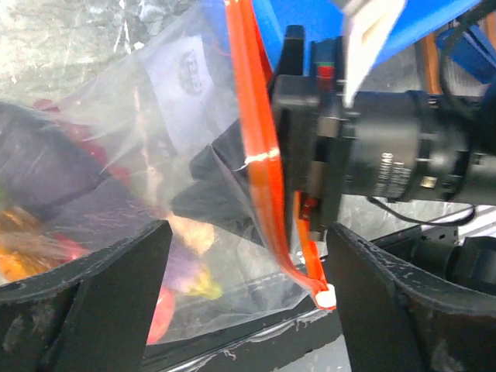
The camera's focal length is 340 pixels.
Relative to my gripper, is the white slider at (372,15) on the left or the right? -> Right
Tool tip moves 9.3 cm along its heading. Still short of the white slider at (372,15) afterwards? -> Nope
